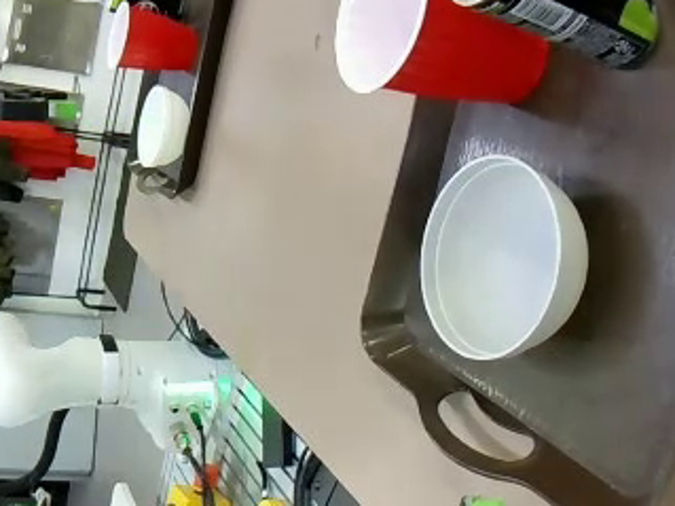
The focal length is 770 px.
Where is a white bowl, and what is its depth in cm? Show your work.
Position in the image: (504, 238)
Edge pixels: (504, 157), (504, 356)
Apparent size = 356 - 157 = 199 px
Physical size: about 11.2 cm
Distance from the camera = focal length * physical size / apparent size = 770 * 11.2 / 199 = 43.3 cm
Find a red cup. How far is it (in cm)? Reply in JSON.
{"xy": [147, 41], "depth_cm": 100.1}
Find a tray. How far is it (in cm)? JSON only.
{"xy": [661, 151], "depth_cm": 35.7}
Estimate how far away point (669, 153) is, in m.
0.351
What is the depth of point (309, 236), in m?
0.713
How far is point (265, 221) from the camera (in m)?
0.808
